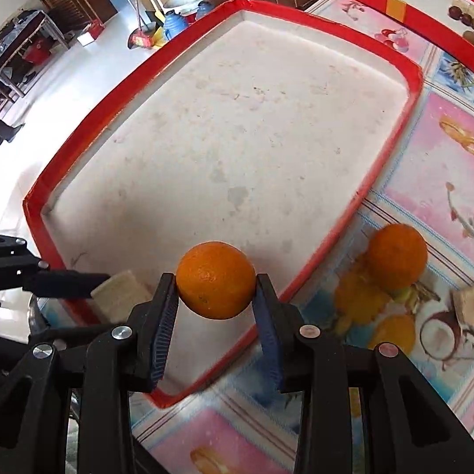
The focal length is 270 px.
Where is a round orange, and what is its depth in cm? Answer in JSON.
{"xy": [216, 279], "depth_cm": 10.5}
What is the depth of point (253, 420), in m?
0.122
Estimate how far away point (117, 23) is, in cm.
238.7
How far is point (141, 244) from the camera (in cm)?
18.0
